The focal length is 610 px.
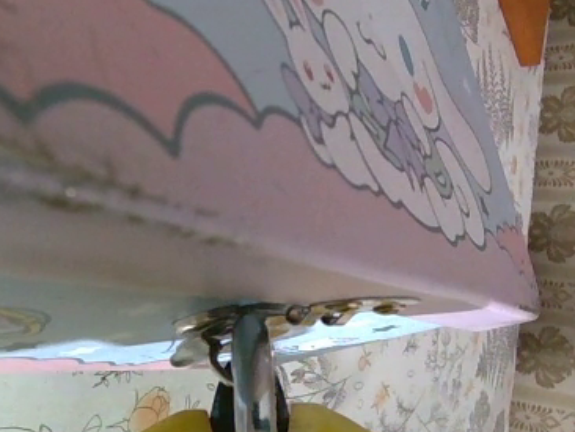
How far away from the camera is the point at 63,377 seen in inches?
6.70

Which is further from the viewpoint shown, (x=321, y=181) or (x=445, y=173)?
(x=445, y=173)

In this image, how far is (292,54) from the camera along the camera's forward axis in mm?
68

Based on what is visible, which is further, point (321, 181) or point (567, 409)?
point (567, 409)

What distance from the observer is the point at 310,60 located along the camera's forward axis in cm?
7.1

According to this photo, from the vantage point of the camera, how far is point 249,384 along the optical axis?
0.070 metres

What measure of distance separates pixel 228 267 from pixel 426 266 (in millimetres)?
35

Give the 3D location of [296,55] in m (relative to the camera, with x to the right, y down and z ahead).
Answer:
(0.001, -0.018, 0.068)

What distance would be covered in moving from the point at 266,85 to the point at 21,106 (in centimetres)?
2.9

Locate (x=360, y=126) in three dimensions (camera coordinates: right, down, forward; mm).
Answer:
(9, -11, 77)

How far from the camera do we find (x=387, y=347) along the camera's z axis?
0.369m

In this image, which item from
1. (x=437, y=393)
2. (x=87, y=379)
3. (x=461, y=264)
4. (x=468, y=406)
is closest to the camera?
(x=461, y=264)

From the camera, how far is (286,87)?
0.064m

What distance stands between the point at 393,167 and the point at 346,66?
0.048ft

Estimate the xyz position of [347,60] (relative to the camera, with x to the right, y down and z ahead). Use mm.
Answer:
(8, -20, 80)

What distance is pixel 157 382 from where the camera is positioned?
0.203 meters

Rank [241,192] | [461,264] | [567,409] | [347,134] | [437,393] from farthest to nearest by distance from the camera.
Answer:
1. [567,409]
2. [437,393]
3. [461,264]
4. [347,134]
5. [241,192]

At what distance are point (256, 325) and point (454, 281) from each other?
0.033m

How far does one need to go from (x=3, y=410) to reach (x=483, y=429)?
0.513 metres

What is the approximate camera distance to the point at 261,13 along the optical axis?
64 mm

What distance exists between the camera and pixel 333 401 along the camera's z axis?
313mm

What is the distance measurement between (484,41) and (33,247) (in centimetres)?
51.1

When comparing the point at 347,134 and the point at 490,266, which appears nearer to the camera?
the point at 347,134
